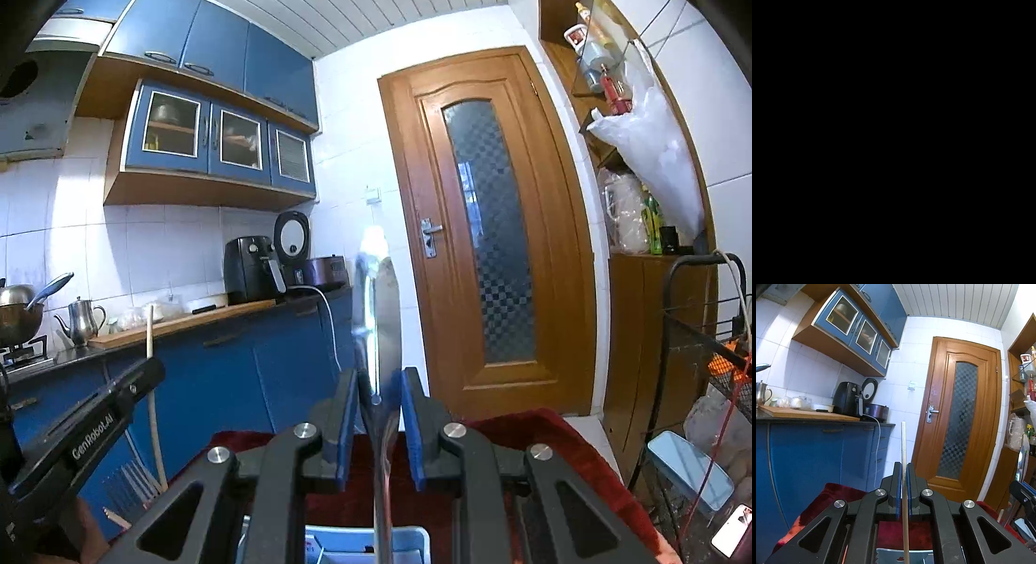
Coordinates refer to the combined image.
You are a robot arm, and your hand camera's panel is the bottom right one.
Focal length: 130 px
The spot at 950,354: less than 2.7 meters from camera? Yes
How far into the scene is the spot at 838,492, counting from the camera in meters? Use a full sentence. The spot at 838,492 sits 0.35 meters from the camera.
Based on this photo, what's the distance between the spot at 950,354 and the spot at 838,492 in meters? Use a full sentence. The distance from the spot at 950,354 to the spot at 838,492 is 1.58 meters.
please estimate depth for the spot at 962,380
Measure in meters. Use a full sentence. The spot at 962,380 sits 1.24 meters from the camera.
